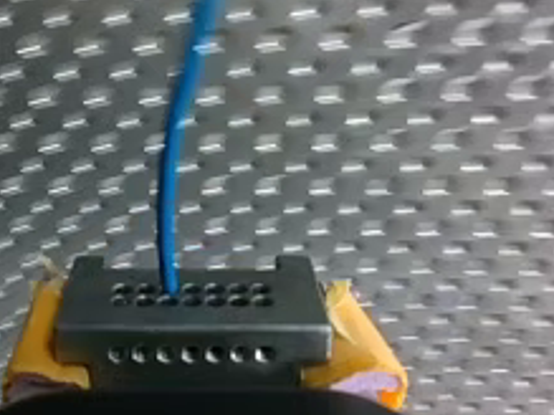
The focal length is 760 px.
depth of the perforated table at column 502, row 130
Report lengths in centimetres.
Around 27 cm.
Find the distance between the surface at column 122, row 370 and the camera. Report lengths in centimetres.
The surface at column 122, row 370 sits about 11 cm away.
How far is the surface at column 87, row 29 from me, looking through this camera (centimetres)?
It's 24 cm away.
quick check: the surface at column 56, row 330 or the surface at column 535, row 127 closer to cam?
The surface at column 56, row 330 is in front.
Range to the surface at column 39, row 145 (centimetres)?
Depth: 28 cm.
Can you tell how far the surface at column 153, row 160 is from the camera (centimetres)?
Its depth is about 28 cm.
